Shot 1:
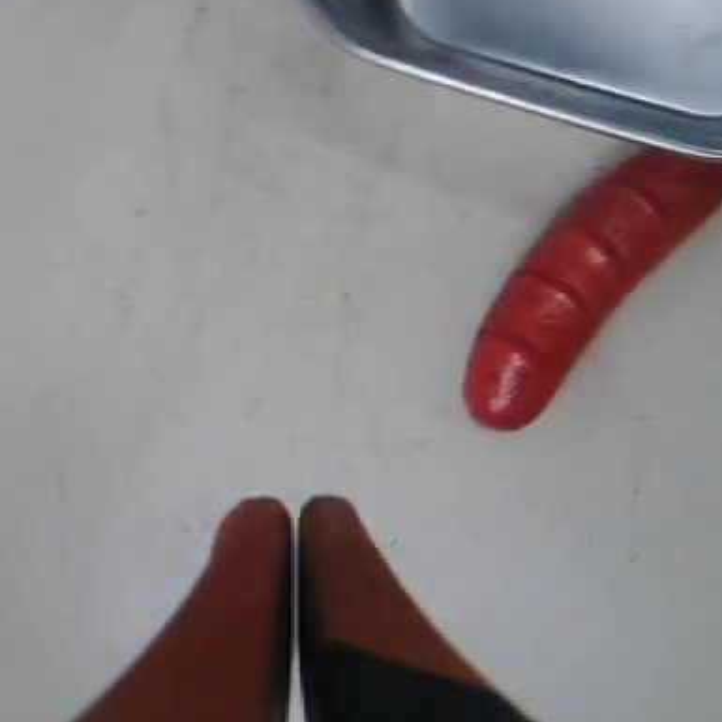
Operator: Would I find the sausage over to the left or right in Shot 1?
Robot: right
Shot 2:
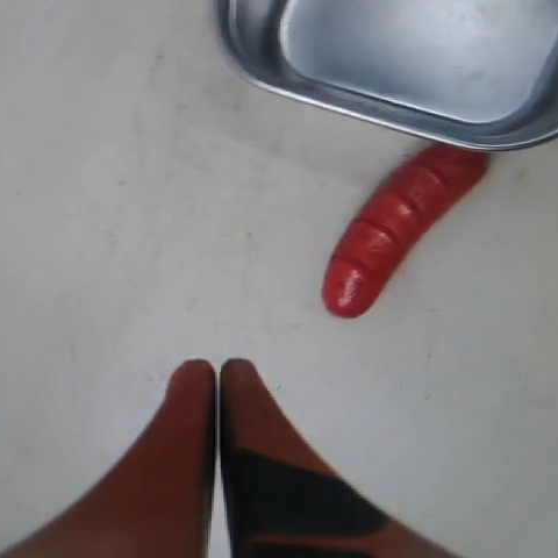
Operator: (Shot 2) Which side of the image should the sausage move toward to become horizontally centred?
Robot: left
